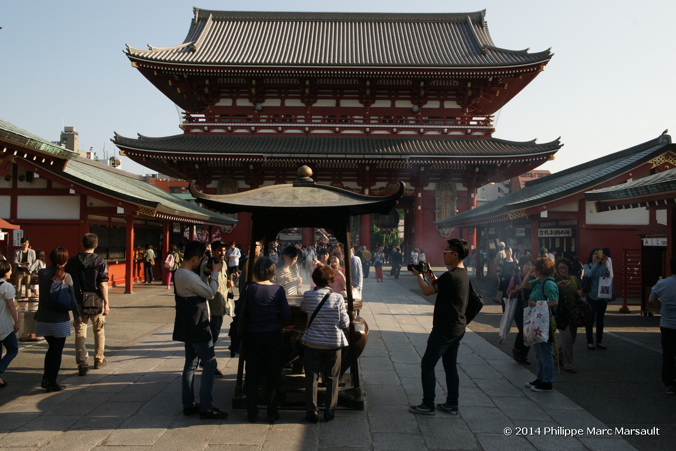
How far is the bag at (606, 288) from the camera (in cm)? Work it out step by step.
Endpoints: (606, 276), (604, 299)
Actual span ≈ 35.5 cm
Span in the image = √((606 - 604)² + (299 - 276)²) = 23 px
Focal length ≈ 560 px
Depth = focal length × actual span / span in the image = 560 × 35.5 / 23 = 864.3 cm
